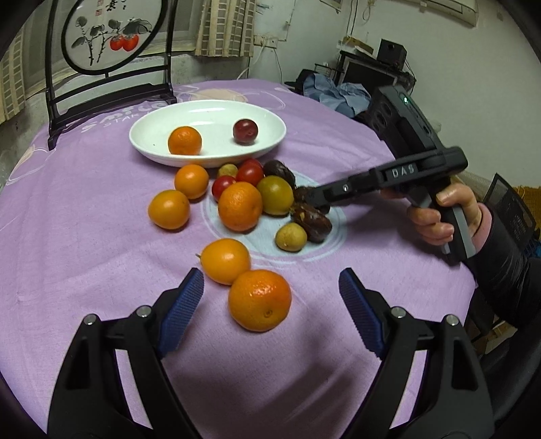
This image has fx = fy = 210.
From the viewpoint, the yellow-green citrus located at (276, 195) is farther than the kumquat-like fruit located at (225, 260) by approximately 60mm.
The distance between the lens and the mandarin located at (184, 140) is 226mm.
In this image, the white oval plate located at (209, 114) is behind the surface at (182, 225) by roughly 190mm.
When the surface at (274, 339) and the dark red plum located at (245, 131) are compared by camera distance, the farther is the dark red plum located at (245, 131).
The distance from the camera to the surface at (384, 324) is 66mm.
